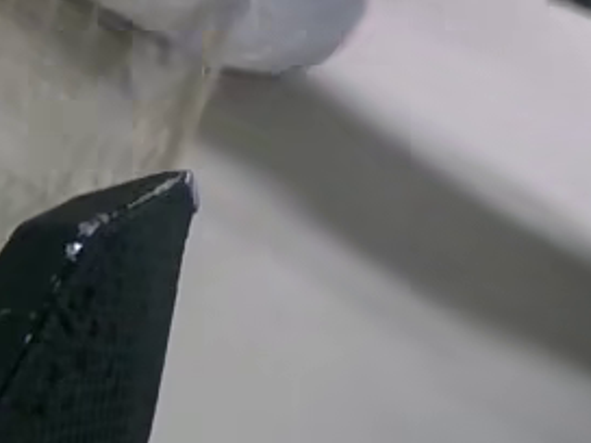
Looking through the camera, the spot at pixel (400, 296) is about 29.5 centimeters away.
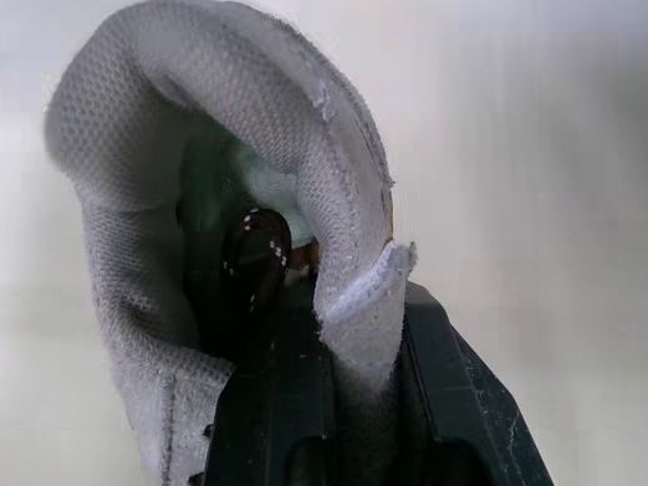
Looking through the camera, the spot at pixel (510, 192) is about 25.4 centimeters away.
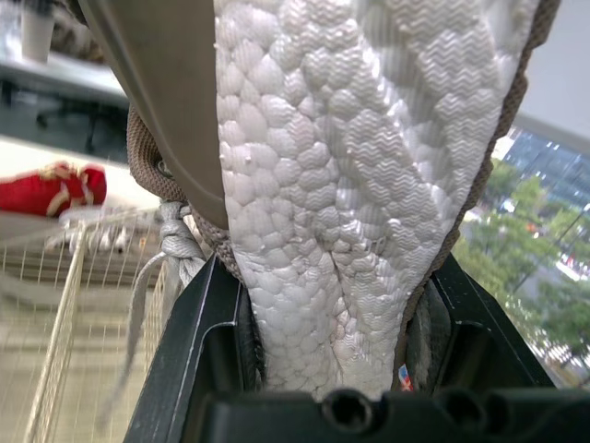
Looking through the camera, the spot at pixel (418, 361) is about 7.3 centimeters away.
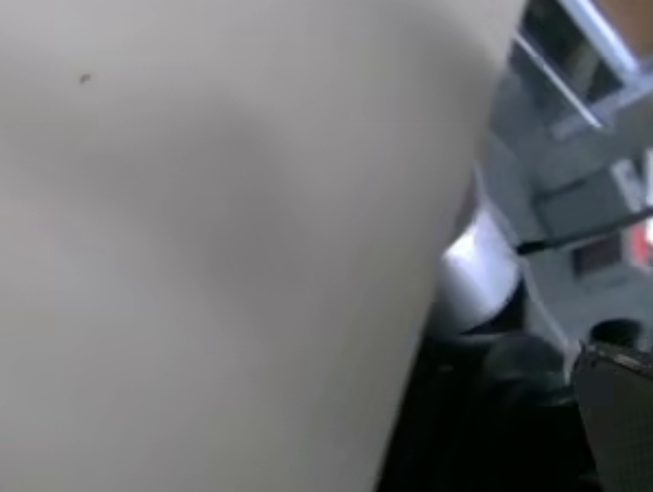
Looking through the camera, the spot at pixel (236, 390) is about 13.0 centimeters away.
